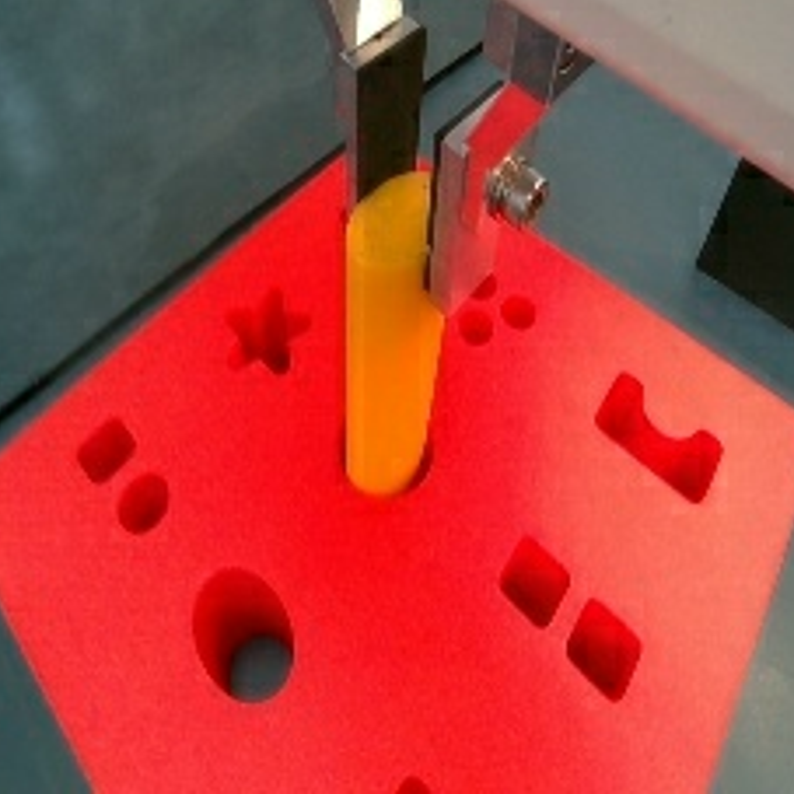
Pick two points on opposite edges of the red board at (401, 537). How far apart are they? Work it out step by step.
Actual size ≈ 25.3 cm
Edge pixels: (40, 420), (749, 650)
Size in the image = √((749 - 40)² + (650 - 420)²) = 745 px
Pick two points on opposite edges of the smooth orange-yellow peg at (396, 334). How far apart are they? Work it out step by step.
Actual size ≈ 2.6 cm
Edge pixels: (348, 334), (438, 334)
Size in the image = 438 - 348 = 90 px
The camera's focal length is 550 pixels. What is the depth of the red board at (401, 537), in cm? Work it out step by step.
Depth = focal length × actual size / size in the image = 550 × 25.3 / 745 = 18.7 cm
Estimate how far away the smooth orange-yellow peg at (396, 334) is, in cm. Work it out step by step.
Depth = focal length × actual size / size in the image = 550 × 2.6 / 90 = 15.9 cm
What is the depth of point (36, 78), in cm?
27.8
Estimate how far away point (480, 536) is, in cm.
18.5
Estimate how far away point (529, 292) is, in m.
0.240
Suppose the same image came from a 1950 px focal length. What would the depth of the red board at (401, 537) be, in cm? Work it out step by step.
Depth = focal length × actual size / size in the image = 1950 × 25.3 / 745 = 66.2 cm
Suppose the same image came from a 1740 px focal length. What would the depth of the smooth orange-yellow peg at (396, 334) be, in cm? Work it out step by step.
Depth = focal length × actual size / size in the image = 1740 × 2.6 / 90 = 50.3 cm
